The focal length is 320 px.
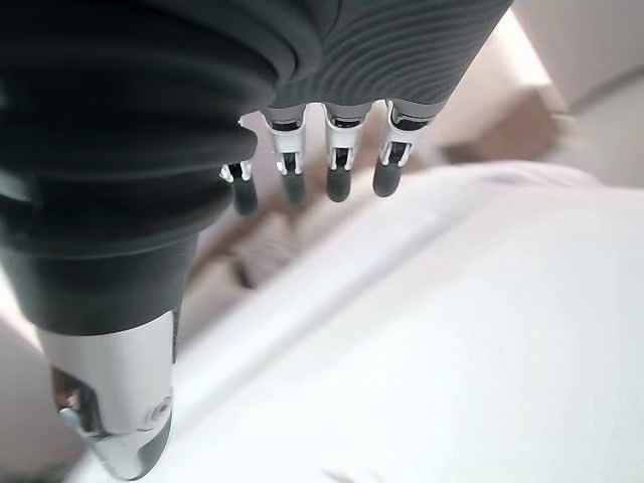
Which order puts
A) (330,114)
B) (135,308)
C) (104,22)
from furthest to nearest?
(330,114)
(135,308)
(104,22)

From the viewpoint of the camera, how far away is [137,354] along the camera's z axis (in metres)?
0.068

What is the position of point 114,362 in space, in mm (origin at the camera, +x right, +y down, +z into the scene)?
(-39, 22, 65)

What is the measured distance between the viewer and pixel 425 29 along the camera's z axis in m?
0.068

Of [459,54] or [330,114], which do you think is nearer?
[459,54]

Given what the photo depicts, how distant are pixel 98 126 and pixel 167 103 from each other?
11 mm

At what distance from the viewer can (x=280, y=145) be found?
0.501ft

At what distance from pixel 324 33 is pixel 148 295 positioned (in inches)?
2.57

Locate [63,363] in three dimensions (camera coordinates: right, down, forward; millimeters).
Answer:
(-49, 22, 64)

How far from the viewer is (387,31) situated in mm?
68

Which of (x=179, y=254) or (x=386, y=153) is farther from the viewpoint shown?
(x=386, y=153)

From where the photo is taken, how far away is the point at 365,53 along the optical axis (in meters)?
0.074

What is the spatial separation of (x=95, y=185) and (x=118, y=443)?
64 millimetres

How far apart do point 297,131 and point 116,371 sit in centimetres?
11.9

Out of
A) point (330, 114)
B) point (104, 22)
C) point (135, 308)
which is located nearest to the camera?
point (104, 22)

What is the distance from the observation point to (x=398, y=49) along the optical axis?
7.2cm

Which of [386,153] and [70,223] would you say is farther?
[386,153]

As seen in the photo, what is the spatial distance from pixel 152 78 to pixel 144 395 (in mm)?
65

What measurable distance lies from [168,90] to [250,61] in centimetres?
1.6

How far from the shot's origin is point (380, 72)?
80mm

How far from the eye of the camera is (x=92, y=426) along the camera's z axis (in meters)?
0.070

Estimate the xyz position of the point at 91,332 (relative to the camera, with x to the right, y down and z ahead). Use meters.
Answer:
(-0.041, 0.015, 0.061)

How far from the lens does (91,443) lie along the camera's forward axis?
3.43 inches
